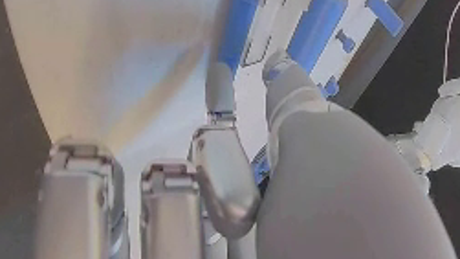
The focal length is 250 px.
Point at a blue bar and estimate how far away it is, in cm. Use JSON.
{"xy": [317, 22], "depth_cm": 14.9}
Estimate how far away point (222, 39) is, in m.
0.13
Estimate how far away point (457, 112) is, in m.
0.32
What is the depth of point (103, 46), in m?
0.09
